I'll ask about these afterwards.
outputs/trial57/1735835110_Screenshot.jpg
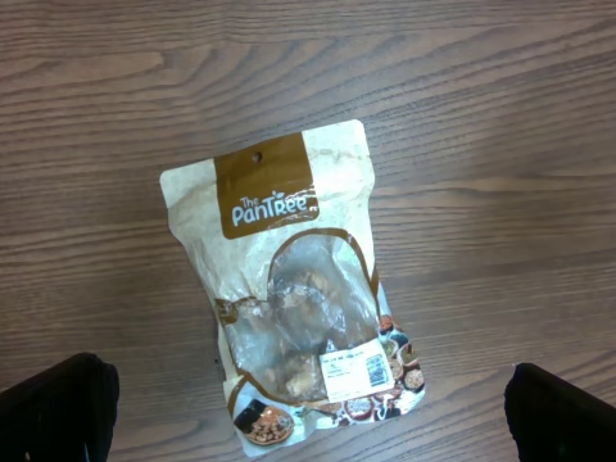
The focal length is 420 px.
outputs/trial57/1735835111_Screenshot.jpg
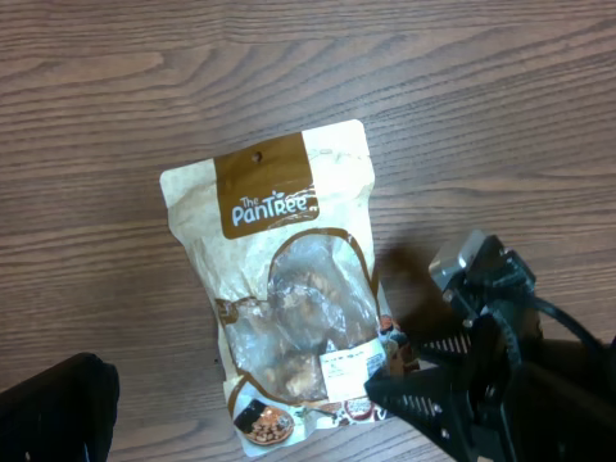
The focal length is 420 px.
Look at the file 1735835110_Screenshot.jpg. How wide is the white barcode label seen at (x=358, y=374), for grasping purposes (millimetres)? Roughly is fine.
48 mm.
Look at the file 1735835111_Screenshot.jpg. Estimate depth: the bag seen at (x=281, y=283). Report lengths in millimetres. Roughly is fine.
300 mm.
